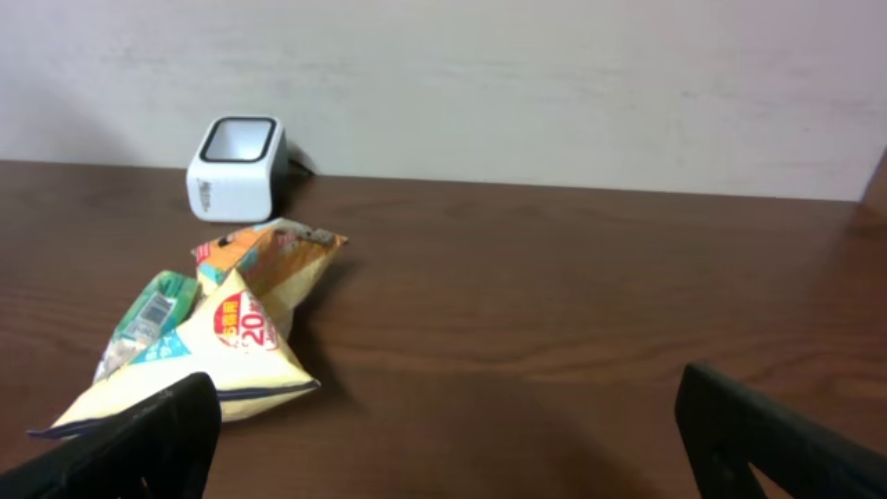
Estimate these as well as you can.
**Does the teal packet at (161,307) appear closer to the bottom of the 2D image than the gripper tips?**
no

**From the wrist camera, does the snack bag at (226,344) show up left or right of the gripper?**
left

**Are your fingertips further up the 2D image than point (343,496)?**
yes

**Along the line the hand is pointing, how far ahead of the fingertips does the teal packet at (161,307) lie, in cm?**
18.1 cm

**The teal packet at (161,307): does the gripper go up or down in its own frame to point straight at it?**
down

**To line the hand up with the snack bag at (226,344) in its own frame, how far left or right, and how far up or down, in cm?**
10.9 cm left / 6.9 cm down

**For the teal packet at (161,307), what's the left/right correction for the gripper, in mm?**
186 mm left

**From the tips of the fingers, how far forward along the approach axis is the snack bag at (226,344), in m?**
0.115 m

